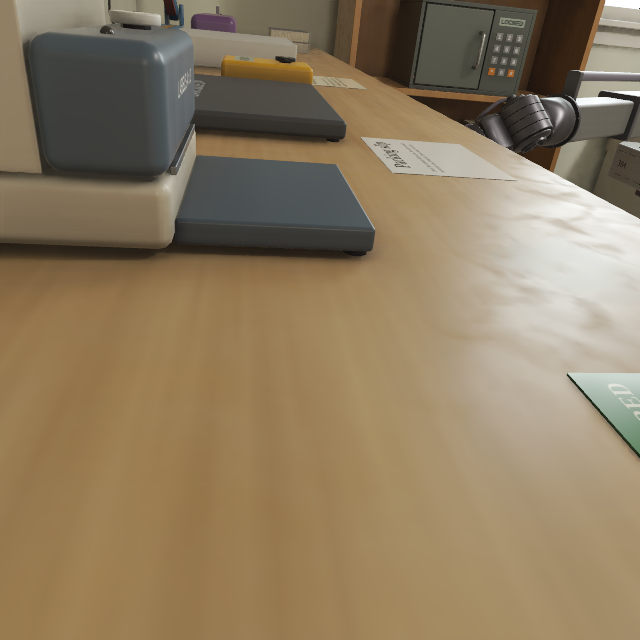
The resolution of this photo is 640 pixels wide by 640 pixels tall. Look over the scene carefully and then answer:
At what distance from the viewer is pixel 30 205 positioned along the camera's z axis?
8.34 inches

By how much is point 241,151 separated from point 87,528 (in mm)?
353

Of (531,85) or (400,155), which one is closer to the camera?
(400,155)

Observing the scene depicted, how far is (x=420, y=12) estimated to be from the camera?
167.2 centimetres

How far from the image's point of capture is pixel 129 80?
194mm

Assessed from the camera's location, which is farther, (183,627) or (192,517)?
(192,517)

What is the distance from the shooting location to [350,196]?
286mm

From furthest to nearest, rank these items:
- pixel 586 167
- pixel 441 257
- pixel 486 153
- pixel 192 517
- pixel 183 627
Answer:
pixel 586 167 > pixel 486 153 > pixel 441 257 > pixel 192 517 > pixel 183 627

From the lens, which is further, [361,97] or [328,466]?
[361,97]

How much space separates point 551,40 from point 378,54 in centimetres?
63.0

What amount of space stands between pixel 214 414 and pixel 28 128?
0.451 feet

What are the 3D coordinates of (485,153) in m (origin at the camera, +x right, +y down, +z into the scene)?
(0.155, -0.156, 0.503)

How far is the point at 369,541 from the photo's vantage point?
11.5 cm

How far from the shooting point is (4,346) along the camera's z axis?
6.47 inches

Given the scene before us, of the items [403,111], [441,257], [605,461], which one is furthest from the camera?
[403,111]

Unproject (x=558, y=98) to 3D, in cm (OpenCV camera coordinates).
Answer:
(37.4, -34.7, 84.3)

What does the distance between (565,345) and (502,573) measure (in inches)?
4.32

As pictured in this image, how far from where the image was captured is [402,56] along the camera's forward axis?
72.89 inches

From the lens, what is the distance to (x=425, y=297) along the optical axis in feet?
0.727

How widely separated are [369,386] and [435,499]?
0.045 metres

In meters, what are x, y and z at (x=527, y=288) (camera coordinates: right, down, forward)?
(0.092, -0.014, 0.239)

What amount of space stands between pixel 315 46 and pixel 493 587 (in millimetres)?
2157

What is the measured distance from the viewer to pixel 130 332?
178 millimetres
